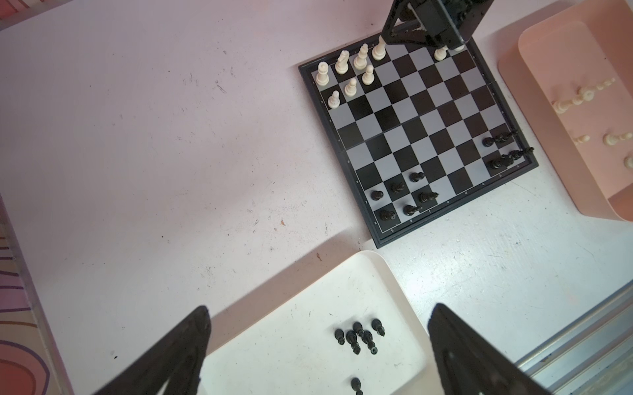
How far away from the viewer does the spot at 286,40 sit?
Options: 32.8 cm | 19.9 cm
32.8 cm
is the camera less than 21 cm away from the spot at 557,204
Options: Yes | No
No
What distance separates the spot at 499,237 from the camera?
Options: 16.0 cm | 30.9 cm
30.9 cm
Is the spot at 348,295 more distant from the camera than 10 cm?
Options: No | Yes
Yes
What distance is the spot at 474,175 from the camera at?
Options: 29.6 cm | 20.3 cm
29.6 cm
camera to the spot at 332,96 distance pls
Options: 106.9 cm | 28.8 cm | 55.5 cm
28.8 cm
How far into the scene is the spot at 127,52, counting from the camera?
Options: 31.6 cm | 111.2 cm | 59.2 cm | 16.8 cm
31.6 cm
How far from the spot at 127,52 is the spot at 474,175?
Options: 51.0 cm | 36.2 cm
51.0 cm
